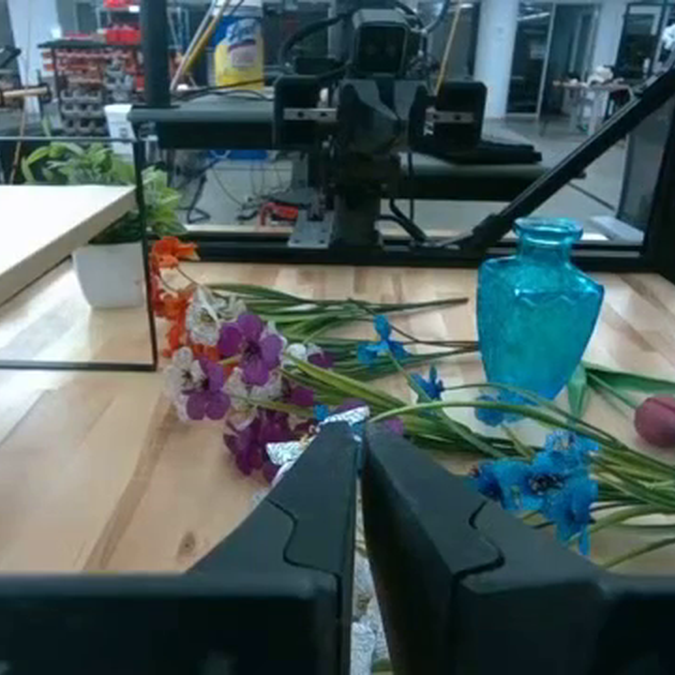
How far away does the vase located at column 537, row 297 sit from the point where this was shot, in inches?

It's 16.3 inches away.

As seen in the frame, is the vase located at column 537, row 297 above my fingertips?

Yes.

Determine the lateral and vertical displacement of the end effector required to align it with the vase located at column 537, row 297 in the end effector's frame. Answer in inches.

Move 5.8 inches to the right and 2.2 inches down.

